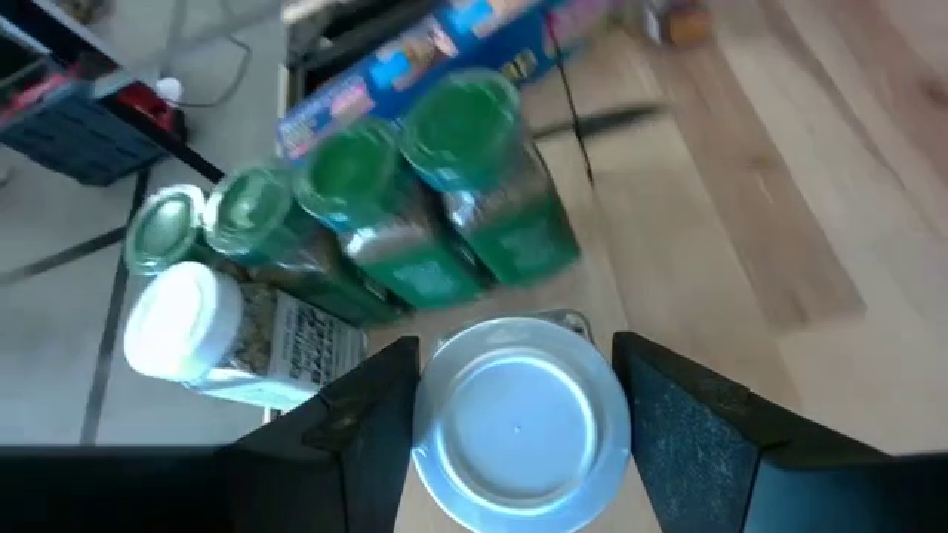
If the arm picks up objects in order from the right of the image to the left, which does it grab first, the green-lidded spice jar at (x=468, y=148) or the white lid at (x=182, y=326)?
Answer: the green-lidded spice jar
If you sort the white lid at (x=182, y=326) and the green-lidded spice jar at (x=468, y=148) by x ascending, which is at index 0, the white lid at (x=182, y=326) or the green-lidded spice jar at (x=468, y=148)?
Answer: the white lid
Seen through the front of a slide of this image, which side holds the green-topped jar at (x=261, y=230), right or left?
Answer: left
